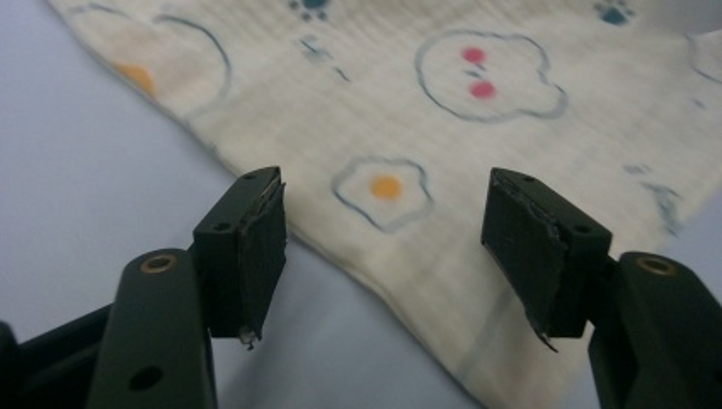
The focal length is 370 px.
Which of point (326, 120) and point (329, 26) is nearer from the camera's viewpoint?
point (326, 120)

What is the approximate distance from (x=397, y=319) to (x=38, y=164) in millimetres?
127

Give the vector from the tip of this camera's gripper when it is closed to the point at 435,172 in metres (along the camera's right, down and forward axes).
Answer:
(0.015, -0.013, 0.015)

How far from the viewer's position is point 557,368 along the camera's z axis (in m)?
0.102

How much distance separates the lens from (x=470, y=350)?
0.102m

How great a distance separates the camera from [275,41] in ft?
0.496

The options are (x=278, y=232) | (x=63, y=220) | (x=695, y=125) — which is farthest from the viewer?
(x=695, y=125)

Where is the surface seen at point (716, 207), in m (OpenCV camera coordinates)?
(0.122, 0.001, 0.126)

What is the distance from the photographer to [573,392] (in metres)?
0.100

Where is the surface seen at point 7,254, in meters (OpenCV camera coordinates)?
(-0.104, 0.015, 0.108)

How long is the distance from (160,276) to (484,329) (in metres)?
0.085

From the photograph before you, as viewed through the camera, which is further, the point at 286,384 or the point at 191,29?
the point at 191,29

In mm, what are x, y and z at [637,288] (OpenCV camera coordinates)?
(46, 14, 61)

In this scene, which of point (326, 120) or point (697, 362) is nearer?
point (697, 362)

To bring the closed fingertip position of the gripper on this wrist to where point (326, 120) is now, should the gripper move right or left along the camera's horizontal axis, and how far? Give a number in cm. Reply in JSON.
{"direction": "left", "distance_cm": 2.3}

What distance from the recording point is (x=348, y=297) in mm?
108

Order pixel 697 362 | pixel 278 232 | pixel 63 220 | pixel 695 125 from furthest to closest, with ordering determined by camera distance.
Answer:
pixel 695 125 → pixel 63 220 → pixel 278 232 → pixel 697 362

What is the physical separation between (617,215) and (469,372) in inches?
2.66

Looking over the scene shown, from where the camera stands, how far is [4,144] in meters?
0.124

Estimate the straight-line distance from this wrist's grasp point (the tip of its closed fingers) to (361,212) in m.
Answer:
0.013

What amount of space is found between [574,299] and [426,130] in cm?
8.2

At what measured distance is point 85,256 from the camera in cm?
10.9

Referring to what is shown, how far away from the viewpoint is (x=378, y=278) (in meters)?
0.109

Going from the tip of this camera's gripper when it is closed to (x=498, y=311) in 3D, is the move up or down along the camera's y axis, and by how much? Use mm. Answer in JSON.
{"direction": "down", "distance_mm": 29}

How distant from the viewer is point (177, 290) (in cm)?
6.2

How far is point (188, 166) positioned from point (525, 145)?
0.119 meters
